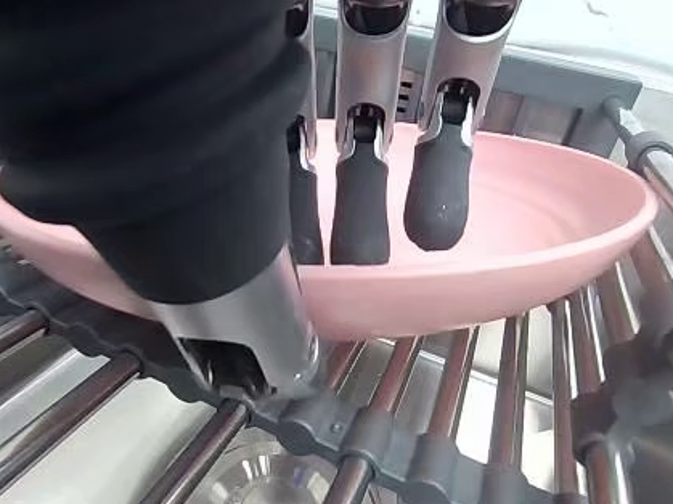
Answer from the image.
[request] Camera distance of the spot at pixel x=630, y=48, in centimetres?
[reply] 35.7cm
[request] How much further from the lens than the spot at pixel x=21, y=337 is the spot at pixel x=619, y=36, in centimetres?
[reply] 21.5cm
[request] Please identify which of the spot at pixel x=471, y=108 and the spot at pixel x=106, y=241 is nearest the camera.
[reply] The spot at pixel x=106, y=241
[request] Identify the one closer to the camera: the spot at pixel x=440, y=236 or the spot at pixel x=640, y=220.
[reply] The spot at pixel x=640, y=220
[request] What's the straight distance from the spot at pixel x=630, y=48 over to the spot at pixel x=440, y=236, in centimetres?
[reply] 29.6cm
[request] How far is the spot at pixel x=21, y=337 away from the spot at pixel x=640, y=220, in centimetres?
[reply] 17.1cm
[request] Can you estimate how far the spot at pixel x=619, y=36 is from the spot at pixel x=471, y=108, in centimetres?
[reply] 29.0cm
